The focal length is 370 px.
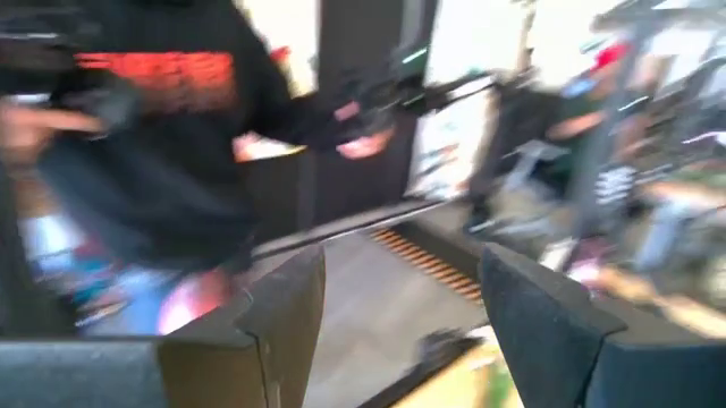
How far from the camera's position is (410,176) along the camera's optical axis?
3168mm

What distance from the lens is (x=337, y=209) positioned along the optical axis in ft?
9.182

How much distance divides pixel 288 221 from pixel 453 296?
119.6 centimetres

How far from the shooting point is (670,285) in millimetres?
2294

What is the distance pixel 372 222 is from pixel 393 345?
130.2cm

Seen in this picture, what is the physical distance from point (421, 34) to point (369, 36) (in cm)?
51.3

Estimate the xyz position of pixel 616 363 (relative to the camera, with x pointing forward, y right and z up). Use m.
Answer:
(0.055, 0.039, -0.025)

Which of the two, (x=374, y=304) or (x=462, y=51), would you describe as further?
(x=462, y=51)

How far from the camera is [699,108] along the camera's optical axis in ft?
6.614

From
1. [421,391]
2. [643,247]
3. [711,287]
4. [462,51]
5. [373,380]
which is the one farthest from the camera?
[462,51]

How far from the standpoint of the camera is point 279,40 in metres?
1.889

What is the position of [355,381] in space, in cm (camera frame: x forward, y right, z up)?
(154.8, -2.5, -76.2)

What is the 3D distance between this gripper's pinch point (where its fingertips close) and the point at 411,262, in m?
2.429

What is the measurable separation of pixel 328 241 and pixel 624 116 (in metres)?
2.115

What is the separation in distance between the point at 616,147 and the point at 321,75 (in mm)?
1745

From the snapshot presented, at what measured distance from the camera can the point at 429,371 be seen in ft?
1.870

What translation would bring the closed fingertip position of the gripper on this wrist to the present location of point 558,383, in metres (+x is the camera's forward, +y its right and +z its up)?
(-0.040, 0.027, -0.016)

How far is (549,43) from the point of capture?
3.356 metres

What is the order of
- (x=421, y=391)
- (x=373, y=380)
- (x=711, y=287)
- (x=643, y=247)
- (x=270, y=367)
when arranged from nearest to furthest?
(x=270, y=367), (x=421, y=391), (x=373, y=380), (x=643, y=247), (x=711, y=287)

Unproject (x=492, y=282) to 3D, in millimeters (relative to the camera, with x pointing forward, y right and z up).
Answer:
(94, 34, -21)

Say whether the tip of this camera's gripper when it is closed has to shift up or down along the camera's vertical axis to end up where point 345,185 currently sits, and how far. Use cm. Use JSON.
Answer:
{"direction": "up", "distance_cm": 13.8}

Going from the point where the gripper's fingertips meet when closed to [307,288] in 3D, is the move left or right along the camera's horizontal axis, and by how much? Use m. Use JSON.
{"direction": "left", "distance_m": 0.023}

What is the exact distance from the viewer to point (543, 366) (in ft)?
0.242

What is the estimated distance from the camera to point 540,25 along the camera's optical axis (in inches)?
129.06

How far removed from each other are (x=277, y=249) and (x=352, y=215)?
68.7cm

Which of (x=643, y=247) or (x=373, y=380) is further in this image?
(x=643, y=247)

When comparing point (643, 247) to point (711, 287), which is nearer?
point (643, 247)
